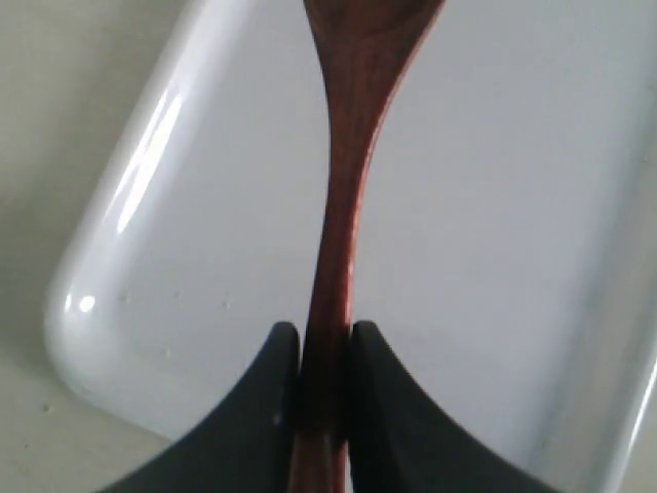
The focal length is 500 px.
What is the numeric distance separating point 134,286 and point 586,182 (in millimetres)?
167

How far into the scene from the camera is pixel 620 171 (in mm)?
188

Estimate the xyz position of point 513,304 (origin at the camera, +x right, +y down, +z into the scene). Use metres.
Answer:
(0.067, 0.028, 0.181)

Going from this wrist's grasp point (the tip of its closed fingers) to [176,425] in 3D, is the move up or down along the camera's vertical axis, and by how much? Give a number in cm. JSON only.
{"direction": "down", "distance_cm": 3.5}

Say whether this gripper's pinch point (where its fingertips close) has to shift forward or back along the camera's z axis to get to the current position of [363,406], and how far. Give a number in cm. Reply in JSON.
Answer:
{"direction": "back", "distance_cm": 3.0}

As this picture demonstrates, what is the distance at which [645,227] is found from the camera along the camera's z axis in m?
0.18

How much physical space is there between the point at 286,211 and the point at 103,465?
106 millimetres

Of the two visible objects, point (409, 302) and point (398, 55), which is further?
point (409, 302)

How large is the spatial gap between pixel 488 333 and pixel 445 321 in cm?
1.6

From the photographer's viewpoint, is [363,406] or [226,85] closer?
[363,406]

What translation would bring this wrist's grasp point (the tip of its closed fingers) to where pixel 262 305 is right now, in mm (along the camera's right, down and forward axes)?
(-22, -4, 58)

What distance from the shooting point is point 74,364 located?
0.552 feet

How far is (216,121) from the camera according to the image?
0.18m

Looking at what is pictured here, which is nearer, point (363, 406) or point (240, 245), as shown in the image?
point (363, 406)

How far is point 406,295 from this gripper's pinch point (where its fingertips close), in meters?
0.07

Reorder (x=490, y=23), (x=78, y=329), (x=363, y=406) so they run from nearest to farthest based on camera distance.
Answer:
1. (x=363, y=406)
2. (x=78, y=329)
3. (x=490, y=23)

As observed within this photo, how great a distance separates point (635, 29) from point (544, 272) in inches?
3.96

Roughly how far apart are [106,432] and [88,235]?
0.221 ft

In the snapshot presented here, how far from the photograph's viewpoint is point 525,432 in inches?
6.94

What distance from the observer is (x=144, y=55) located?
189 mm

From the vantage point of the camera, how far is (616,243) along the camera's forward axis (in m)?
0.18

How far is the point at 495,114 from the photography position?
0.619 feet

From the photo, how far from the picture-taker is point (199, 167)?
0.18m

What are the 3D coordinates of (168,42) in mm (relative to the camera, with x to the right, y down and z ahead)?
(-57, -67, 186)

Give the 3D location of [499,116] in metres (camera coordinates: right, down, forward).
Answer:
(0.064, -0.040, 0.189)

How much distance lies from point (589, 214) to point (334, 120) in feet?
0.41

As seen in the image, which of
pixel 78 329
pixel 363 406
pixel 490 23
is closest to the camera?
pixel 363 406
